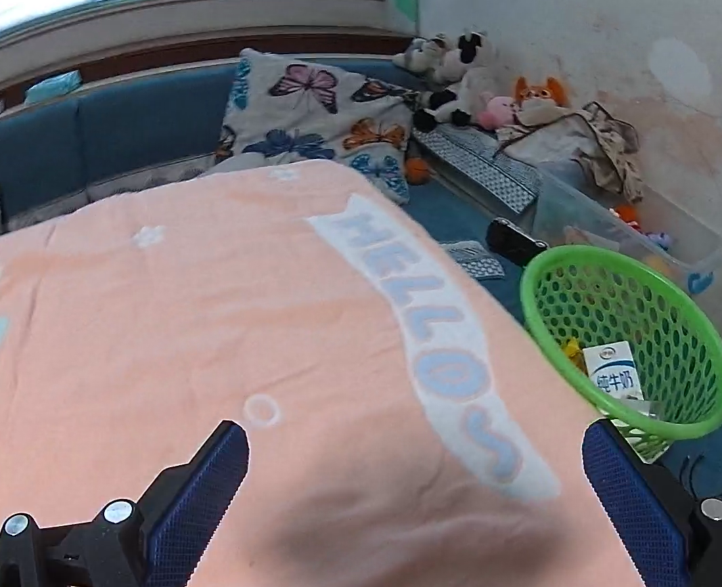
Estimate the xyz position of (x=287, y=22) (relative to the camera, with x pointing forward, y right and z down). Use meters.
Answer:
(1.628, -0.379, -1.260)

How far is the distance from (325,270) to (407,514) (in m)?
0.247

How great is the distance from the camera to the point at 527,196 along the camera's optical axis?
100.0 cm

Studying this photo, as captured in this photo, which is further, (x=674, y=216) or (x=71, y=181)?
(x=71, y=181)

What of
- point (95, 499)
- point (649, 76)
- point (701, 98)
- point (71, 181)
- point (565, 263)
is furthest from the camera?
point (71, 181)

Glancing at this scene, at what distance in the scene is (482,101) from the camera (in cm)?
119.5

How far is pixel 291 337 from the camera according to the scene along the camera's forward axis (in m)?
0.333

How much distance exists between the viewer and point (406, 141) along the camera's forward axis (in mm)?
1318

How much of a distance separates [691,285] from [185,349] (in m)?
0.865

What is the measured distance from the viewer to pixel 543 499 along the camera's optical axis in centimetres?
23.1

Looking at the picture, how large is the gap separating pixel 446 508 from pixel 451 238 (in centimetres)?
89.7

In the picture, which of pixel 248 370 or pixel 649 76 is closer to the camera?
pixel 248 370

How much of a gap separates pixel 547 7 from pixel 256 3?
125.6 cm

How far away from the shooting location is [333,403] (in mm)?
287

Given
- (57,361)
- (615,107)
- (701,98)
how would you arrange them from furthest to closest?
(615,107), (701,98), (57,361)

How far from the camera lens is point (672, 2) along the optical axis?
619 mm

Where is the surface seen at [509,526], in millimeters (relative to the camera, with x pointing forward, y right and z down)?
(217, 89, 145)

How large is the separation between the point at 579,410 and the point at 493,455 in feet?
0.292

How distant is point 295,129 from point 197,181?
0.664 metres

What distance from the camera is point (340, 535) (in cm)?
21.2

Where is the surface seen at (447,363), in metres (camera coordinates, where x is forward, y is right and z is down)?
(0.325, 0.069, 0.056)

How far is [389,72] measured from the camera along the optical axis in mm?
1302

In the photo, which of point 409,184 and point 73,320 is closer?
point 73,320
